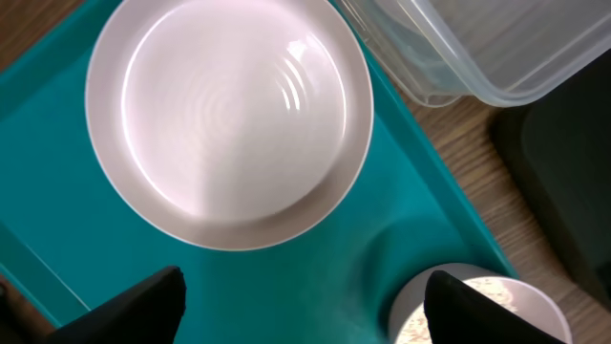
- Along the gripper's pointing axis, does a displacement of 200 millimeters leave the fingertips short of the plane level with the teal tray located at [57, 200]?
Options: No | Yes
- No
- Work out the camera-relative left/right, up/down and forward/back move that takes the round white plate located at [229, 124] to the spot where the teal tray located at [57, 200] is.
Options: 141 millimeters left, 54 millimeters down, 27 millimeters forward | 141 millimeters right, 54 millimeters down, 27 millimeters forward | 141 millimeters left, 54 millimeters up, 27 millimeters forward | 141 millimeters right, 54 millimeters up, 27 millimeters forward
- 141 millimeters left, 54 millimeters down, 27 millimeters forward
